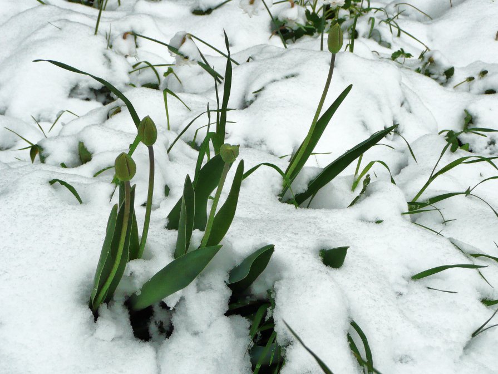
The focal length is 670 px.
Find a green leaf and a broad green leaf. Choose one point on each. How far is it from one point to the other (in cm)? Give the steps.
Green leaf: pixel (224, 102), depth ≈ 91.9 cm
Broad green leaf: pixel (124, 247), depth ≈ 75.1 cm
Gap in the image plane ≈ 21.2 cm
Depth gap = 91.9 − 75.1 = 16.8 cm
Total distance = √(gap in the image plane² + depth gap²) = √(21.2² + 16.8²) = 27.0 cm
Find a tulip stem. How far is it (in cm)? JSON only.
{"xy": [148, 202], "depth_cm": 78.2}
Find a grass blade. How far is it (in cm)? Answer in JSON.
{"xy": [103, 83], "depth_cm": 92.0}
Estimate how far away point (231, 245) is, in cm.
85.5
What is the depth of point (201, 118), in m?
1.27
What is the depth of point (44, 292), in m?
0.78
